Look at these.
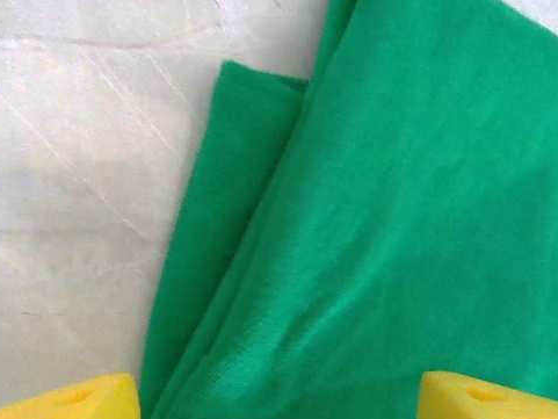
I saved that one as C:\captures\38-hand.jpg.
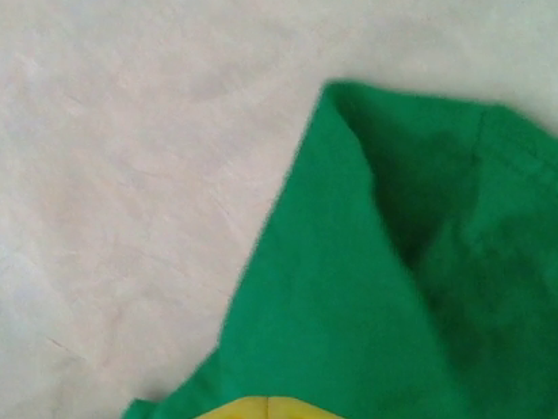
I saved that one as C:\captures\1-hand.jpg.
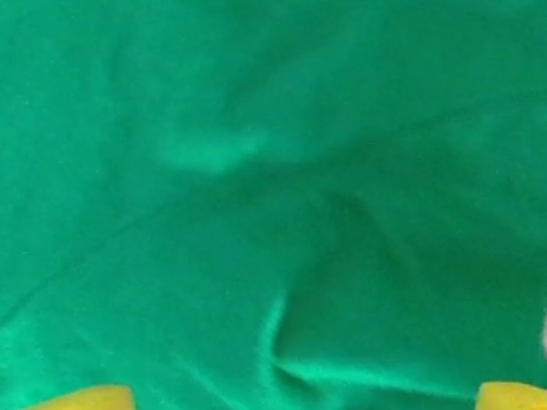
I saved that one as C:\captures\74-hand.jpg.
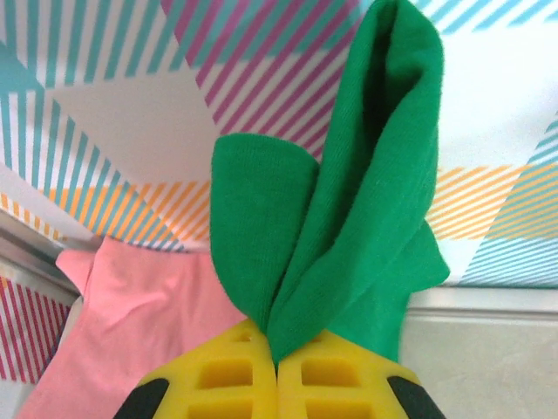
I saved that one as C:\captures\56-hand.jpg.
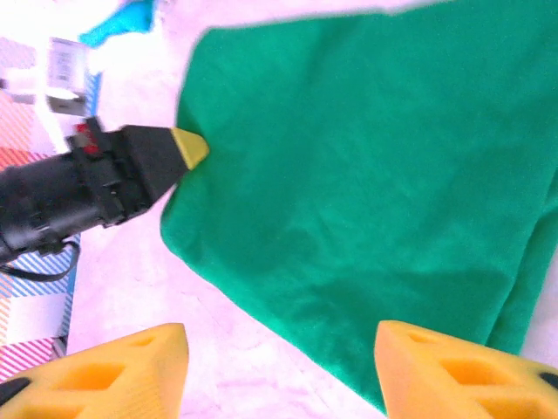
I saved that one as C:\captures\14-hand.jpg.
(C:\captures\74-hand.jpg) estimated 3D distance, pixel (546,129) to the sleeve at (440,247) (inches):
1.2
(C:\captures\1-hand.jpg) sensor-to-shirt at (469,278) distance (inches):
6.4
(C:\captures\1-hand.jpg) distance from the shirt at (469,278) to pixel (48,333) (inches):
9.5
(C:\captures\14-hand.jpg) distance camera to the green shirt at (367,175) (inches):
7.8
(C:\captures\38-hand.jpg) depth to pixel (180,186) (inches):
4.5
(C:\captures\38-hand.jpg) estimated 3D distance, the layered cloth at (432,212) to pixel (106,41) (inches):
4.2
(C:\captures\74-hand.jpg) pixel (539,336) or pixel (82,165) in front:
pixel (539,336)
